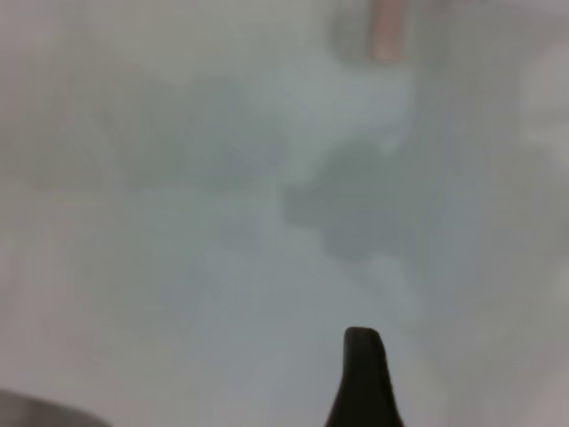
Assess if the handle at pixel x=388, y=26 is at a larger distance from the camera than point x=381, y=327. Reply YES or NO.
NO
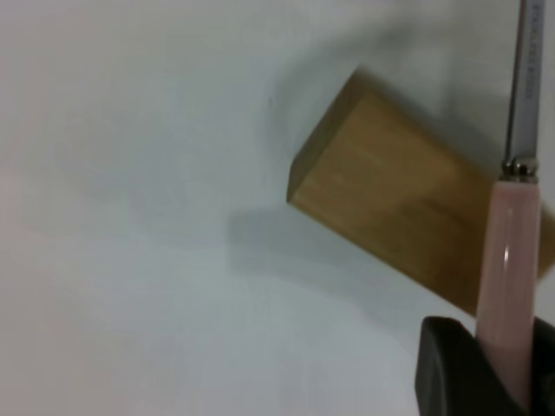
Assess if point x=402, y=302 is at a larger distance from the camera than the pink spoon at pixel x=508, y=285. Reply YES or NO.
YES
